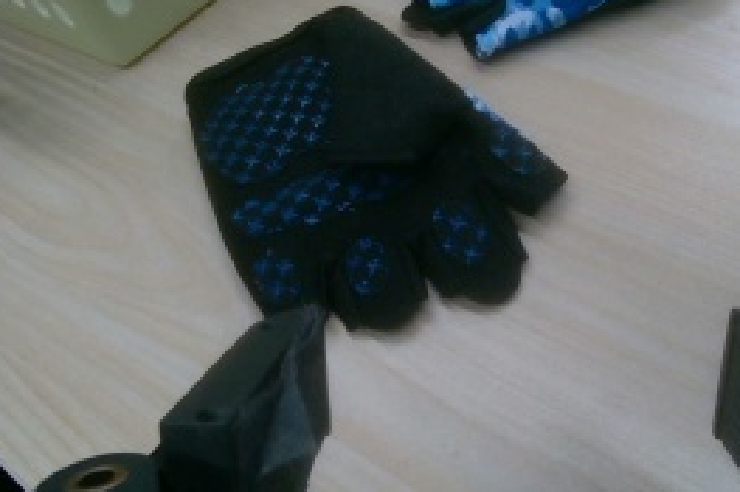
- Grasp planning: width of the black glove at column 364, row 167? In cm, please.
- My estimate is 8.4 centimetres.
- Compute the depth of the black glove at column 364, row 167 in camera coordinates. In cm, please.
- Approximately 17.6 centimetres.
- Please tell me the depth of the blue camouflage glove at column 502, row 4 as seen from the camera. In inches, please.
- Roughly 8.2 inches.
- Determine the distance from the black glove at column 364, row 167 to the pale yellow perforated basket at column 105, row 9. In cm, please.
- I'd say 12.4 centimetres.
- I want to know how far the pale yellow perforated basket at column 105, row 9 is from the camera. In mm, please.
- 214 millimetres, roughly.
